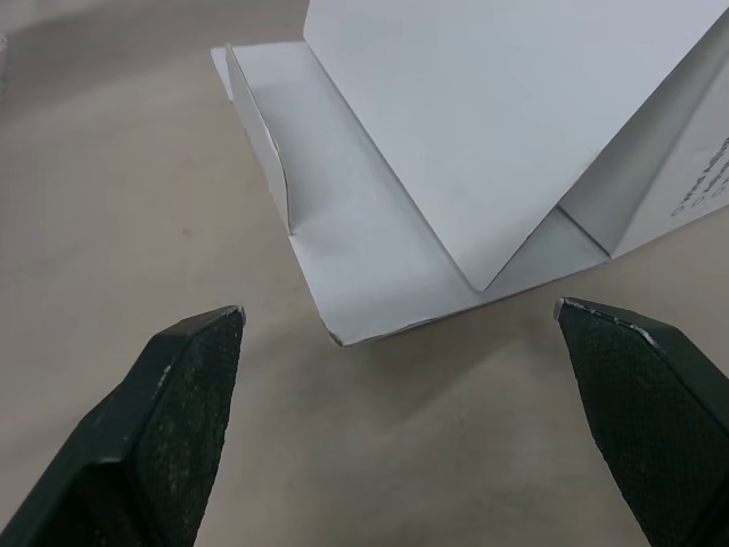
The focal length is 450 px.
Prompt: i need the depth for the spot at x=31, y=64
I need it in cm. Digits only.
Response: 24.5

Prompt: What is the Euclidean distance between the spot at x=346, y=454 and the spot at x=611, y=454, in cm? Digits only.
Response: 6.3

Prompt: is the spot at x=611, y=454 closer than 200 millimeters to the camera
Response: Yes.

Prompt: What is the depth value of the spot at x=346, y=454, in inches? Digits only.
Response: 4.6

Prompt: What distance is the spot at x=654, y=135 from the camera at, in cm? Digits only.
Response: 10.2

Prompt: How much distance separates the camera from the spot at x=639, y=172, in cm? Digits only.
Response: 11.2

